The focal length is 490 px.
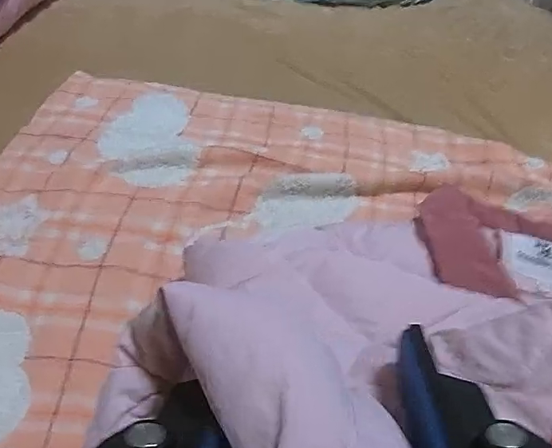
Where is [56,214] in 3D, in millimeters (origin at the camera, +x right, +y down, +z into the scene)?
(-173, -7, 358)

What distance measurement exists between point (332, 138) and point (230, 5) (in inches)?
15.82

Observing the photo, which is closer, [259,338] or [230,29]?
[259,338]

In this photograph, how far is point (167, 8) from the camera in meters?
0.705

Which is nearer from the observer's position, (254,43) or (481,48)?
(254,43)

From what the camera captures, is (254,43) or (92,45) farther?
(254,43)

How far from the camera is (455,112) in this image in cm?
59.4

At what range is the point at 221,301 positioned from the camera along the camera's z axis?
0.109 meters

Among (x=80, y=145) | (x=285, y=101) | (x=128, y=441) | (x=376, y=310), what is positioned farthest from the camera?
(x=285, y=101)

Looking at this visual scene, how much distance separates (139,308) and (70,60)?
1.241ft

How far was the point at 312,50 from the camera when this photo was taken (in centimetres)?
66.2

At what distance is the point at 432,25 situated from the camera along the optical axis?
0.866m

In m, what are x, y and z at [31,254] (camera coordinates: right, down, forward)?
(-0.180, 0.022, 0.328)

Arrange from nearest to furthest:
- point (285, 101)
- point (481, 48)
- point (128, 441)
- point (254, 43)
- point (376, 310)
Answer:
point (128, 441)
point (376, 310)
point (285, 101)
point (254, 43)
point (481, 48)

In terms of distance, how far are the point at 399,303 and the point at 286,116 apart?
11.75 inches

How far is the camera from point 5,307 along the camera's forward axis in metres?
0.294

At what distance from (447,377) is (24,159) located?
1.341ft

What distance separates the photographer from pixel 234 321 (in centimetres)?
10.4

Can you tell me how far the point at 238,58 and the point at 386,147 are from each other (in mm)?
235

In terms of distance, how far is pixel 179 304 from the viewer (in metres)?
0.110

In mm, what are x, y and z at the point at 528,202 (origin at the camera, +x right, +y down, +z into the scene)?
(257, -23, 456)

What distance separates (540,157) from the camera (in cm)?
55.3

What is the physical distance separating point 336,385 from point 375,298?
0.556 ft
